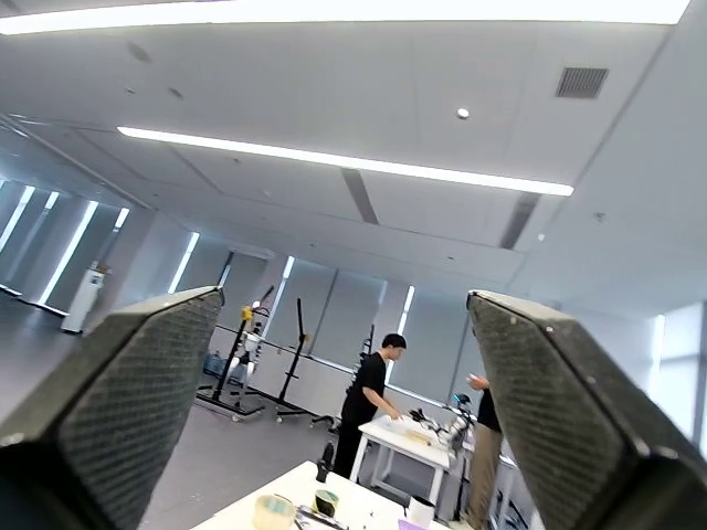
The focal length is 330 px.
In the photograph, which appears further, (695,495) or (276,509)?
(276,509)

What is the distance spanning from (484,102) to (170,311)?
2020 mm

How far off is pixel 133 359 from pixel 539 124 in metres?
2.137

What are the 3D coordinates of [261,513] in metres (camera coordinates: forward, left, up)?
(0.846, 0.232, -0.584)

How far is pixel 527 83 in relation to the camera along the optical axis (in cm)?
156.3

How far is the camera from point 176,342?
7.4 centimetres

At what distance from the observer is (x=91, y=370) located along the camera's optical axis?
5.3cm

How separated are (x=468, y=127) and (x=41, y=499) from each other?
7.131 ft

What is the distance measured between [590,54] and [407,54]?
2.527ft

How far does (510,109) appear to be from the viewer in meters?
1.717

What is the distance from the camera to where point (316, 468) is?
1301mm

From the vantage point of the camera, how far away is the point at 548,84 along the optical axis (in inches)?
60.44

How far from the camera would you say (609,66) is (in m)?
1.384

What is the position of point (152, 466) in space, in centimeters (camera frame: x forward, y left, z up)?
(6.6, 3.9, -3.6)

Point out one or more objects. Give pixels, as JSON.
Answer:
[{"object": "ceiling", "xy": [365, 188]}]

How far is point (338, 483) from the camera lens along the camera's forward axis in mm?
1246

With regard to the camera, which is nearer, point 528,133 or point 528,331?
point 528,331

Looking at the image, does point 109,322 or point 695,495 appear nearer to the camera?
point 695,495
